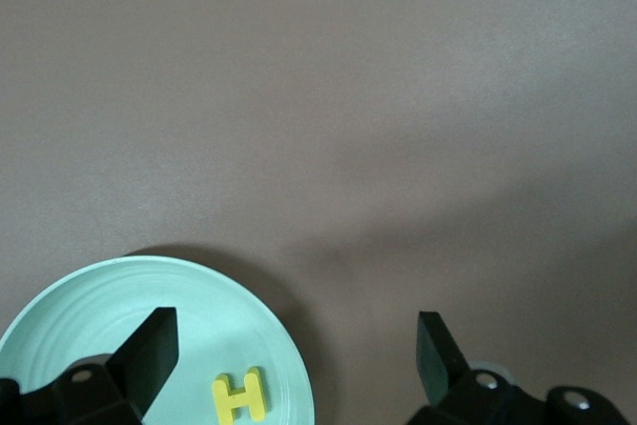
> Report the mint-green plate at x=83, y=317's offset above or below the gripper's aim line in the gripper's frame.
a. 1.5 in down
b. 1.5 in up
a.
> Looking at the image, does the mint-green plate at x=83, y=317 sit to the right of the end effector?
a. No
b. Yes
a.
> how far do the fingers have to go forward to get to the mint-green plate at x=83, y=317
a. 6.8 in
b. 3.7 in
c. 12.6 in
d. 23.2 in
b.
